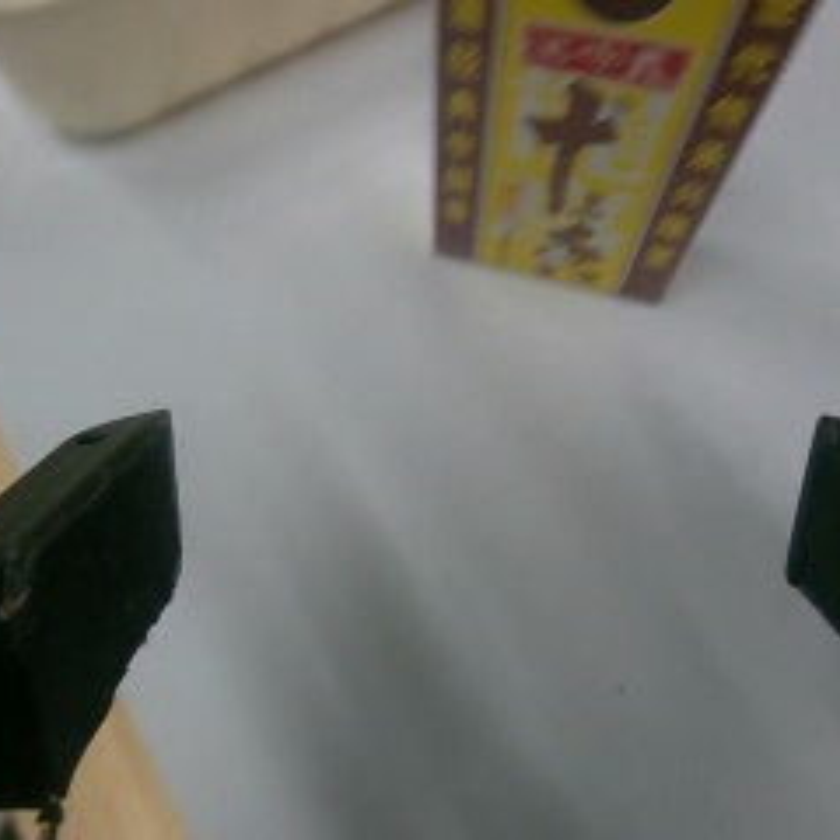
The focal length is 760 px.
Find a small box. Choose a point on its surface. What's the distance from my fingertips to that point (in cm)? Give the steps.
Where the fingertips would meet: pixel (468, 463), depth ≈ 11.2 cm
Small box: pixel (603, 92), depth ≈ 13.8 cm
Ahead = object depth − fingertip depth = 13.8 − 11.2 = 2.6 cm
Right of the fingertips ≈ 2.7 cm
Down from the fingertips ≈ -6.6 cm
Total distance = √(ahead² + right² + down²) = √(2.6² + 2.7² + (-6.6)²) = 7.6 cm
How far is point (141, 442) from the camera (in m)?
0.09
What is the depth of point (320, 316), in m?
0.19
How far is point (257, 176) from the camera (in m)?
0.21
